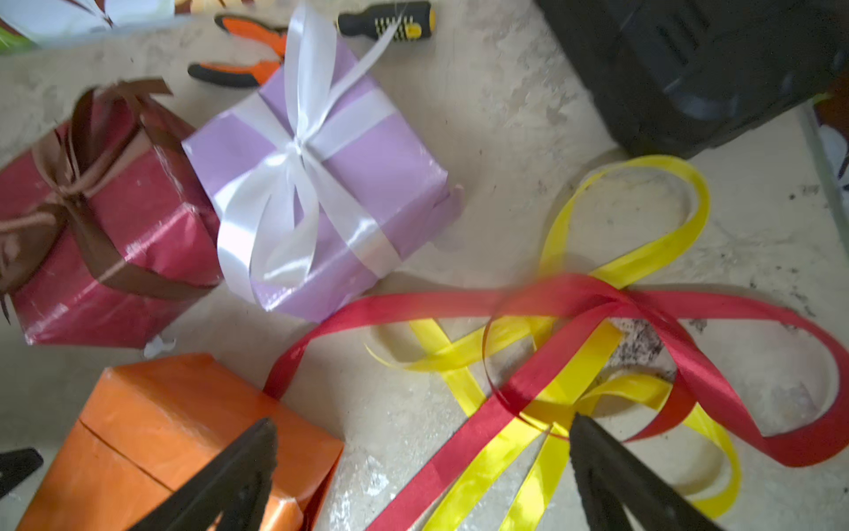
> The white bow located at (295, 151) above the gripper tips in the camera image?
yes
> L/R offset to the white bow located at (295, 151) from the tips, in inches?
left by 3.1
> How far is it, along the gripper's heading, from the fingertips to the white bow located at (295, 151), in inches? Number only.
4.9
